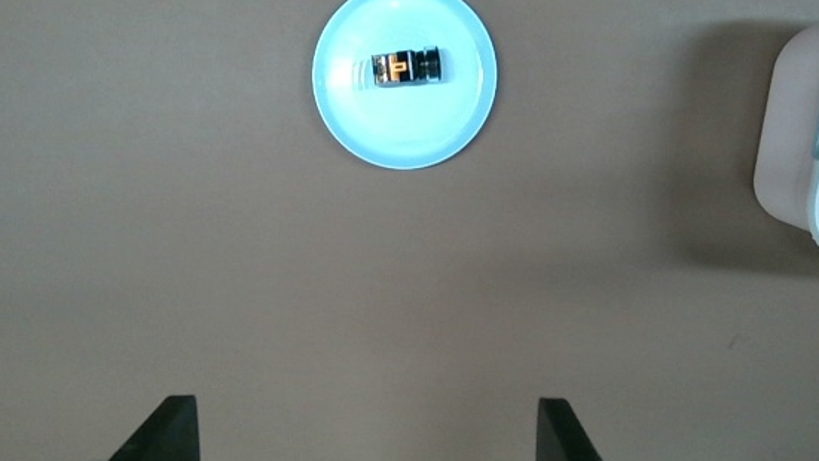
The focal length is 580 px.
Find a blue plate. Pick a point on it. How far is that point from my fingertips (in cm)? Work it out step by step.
Where the fingertips would meet: pixel (368, 429), depth ≈ 16.4 cm
Blue plate: pixel (418, 124), depth ≈ 59.5 cm
Ahead = object depth - fingertip depth = 59.5 - 16.4 = 43.1 cm
Right of the fingertips ≈ 2.5 cm
Down from the fingertips ≈ -15.2 cm
Distance = sqrt(ahead^2 + right^2 + down^2) = sqrt(43.1^2 + 2.5^2 + (-15.2)^2) = 45.8 cm
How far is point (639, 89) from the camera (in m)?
0.588
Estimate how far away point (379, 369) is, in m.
0.647
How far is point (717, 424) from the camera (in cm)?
64.4
